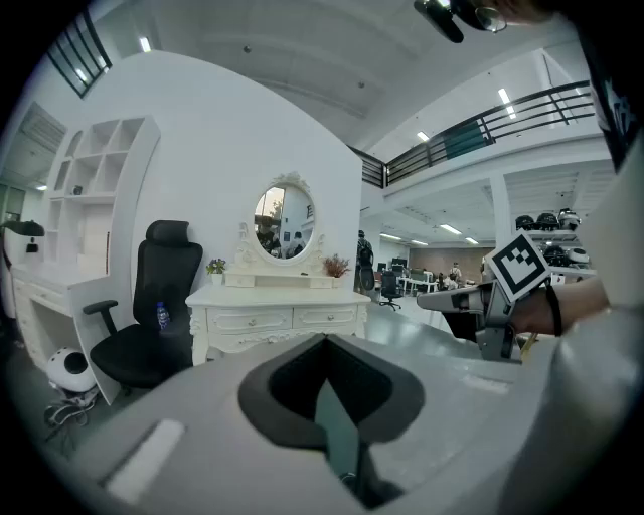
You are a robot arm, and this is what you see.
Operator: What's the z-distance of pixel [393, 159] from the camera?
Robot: It's 2.90 m away.
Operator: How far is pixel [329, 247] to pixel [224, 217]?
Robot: It comes to 0.83 m.
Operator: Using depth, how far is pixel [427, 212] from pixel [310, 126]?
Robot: It's about 3.69 m.
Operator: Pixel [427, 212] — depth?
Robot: Estimated at 3.48 m.
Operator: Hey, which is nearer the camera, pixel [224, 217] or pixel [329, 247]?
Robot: Pretty sure it's pixel [224, 217].
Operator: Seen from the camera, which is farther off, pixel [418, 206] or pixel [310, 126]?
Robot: Pixel [418, 206] is farther.
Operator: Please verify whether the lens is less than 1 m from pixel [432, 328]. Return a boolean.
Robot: false
